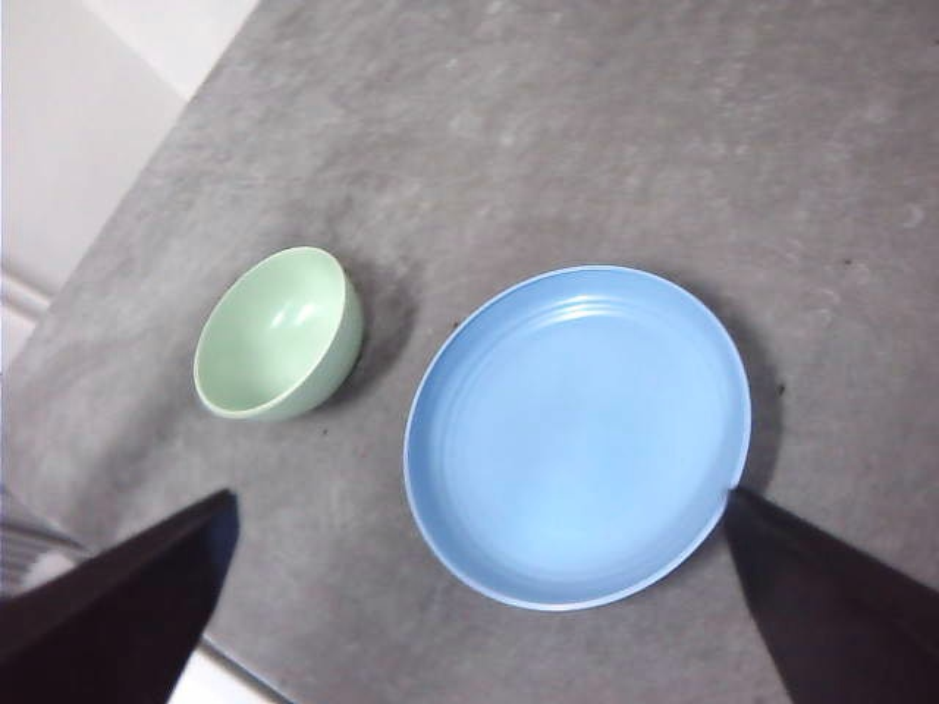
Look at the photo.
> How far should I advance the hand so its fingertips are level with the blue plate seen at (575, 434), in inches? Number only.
9.1
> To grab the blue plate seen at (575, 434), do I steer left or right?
right
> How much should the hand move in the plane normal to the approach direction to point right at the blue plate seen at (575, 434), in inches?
right: 2.1, down: 4.3
